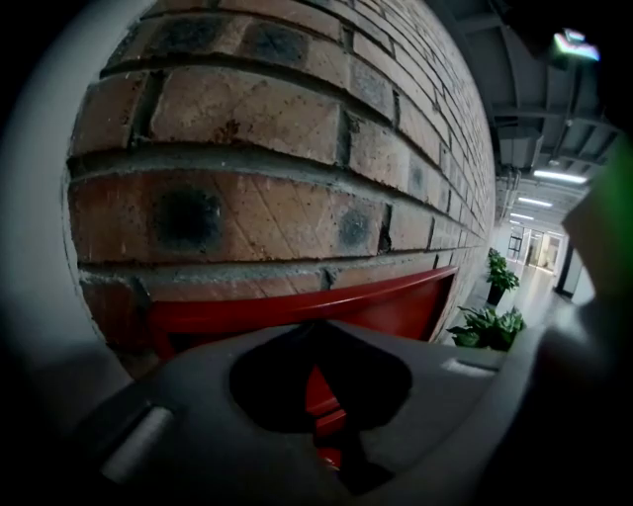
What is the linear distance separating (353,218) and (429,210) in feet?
0.487

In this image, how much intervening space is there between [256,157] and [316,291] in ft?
0.320

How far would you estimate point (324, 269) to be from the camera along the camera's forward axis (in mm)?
111

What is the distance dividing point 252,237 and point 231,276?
0.026 meters

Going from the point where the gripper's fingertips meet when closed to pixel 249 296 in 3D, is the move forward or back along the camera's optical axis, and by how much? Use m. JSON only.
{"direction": "back", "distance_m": 0.023}

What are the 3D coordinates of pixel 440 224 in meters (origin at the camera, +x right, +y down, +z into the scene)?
(0.211, -0.040, 0.207)

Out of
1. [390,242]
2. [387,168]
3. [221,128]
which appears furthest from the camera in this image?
[390,242]

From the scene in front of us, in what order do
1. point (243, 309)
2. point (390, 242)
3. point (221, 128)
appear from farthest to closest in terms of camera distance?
point (390, 242)
point (243, 309)
point (221, 128)

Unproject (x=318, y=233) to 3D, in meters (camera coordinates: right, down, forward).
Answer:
(0.002, -0.010, 0.100)

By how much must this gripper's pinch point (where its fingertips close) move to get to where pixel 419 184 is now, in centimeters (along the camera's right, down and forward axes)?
(11.6, -13.0, 3.7)

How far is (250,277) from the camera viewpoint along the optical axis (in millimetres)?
85

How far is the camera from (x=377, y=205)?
12.0 cm

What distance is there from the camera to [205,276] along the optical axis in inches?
2.83

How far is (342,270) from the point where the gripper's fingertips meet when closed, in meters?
0.040

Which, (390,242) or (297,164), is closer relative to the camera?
(297,164)

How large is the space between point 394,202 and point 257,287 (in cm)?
13.9

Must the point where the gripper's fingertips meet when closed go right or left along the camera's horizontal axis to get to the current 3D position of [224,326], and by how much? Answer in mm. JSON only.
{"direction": "left", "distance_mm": 63}

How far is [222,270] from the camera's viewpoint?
0.076 m

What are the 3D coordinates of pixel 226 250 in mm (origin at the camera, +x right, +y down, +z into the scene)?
(-49, 1, 75)

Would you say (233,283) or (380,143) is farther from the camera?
(380,143)

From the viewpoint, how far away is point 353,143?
0.094 m

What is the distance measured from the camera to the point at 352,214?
110 millimetres

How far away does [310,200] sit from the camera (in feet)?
0.298

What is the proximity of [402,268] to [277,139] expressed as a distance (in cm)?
18.3

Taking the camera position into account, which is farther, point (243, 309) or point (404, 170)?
point (404, 170)

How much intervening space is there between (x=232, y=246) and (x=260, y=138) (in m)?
0.061

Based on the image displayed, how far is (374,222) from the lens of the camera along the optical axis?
123 millimetres
